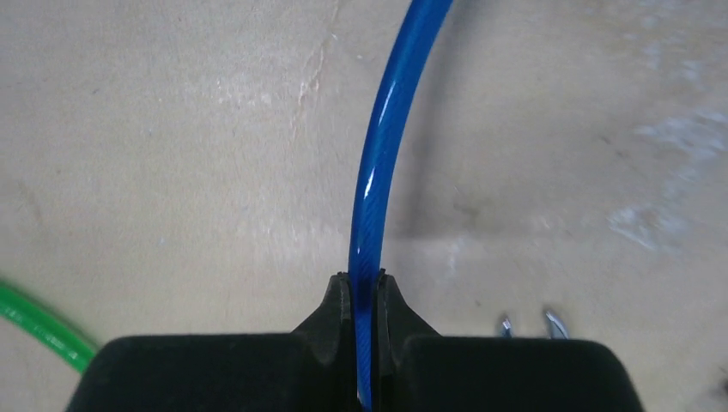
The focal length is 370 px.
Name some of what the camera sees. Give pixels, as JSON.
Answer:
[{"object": "blue cable", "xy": [382, 172]}]

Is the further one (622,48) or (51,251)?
(51,251)

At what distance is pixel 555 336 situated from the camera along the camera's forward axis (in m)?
0.18

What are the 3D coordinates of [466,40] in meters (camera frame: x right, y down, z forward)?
(0.036, -0.064, 0.139)

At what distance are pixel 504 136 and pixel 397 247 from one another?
0.220ft

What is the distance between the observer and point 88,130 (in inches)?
6.89

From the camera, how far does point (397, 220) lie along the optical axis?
0.554ft

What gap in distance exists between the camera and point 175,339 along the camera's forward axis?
34mm

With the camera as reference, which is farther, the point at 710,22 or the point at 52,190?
the point at 52,190

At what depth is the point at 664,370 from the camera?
0.18 meters

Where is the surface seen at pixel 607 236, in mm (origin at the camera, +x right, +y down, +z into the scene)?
(101, 11, 158)

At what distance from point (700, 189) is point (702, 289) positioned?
47 mm

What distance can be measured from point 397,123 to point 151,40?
114 mm

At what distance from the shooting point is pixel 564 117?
144 millimetres

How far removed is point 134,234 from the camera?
0.633 ft

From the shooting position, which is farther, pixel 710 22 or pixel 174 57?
pixel 174 57

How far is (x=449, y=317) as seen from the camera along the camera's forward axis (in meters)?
0.18

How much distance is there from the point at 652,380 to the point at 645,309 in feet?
0.14
